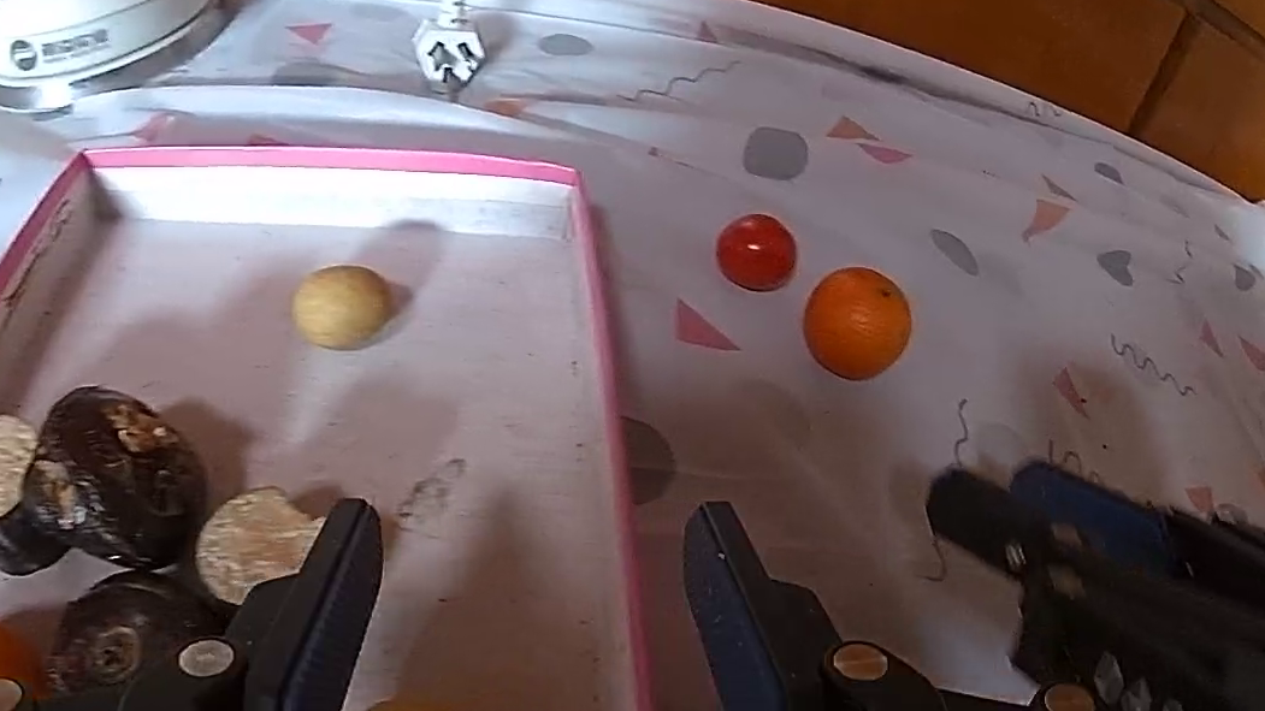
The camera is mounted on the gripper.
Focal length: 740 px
Q1. An instruction says 'move ___ from the pale round fruit located at <344, 303> to reach the red tomato-like fruit located at <752, 249>' in the camera's view. Which word would make it wrong, right or left?
A1. left

Q2. Looking from the camera, should the label 'the red tomato-like fruit located at <752, 249> is on the left of the pale round fruit located at <344, 303>' be rejected?
A2. yes

